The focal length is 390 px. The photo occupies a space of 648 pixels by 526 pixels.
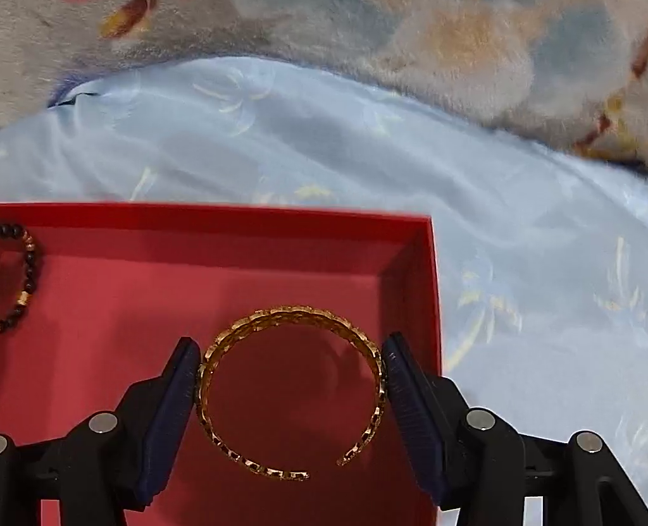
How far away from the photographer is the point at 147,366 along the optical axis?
0.156 metres

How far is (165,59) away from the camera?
0.199m

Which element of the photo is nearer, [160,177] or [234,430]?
[234,430]

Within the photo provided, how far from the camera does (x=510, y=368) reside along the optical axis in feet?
0.511

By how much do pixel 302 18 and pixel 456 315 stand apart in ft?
0.534

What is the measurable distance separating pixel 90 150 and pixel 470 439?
243 mm

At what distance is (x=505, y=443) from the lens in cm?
7.0

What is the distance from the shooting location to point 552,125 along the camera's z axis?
8.05 inches

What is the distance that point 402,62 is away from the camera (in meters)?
0.185

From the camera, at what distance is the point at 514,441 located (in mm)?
71

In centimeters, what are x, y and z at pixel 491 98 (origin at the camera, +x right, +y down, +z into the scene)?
(9.7, -9.2, 19.4)

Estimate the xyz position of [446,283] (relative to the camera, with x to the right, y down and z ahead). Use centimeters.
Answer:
(5.5, 0.9, 16.9)

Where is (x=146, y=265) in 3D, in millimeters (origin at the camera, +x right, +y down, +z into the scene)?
(-86, 2, 176)

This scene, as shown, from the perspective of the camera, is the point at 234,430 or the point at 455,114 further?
the point at 455,114

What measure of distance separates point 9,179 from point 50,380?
17.1 centimetres

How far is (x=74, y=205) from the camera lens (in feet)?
0.460

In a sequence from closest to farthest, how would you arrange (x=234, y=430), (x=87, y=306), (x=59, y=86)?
(x=234, y=430), (x=87, y=306), (x=59, y=86)

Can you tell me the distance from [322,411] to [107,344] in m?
0.103

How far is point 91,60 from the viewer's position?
0.203 metres

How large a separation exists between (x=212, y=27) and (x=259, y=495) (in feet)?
0.754

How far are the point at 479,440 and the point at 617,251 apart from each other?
16.4 cm

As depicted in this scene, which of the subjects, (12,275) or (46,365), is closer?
(46,365)

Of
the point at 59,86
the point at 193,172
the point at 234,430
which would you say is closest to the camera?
the point at 234,430
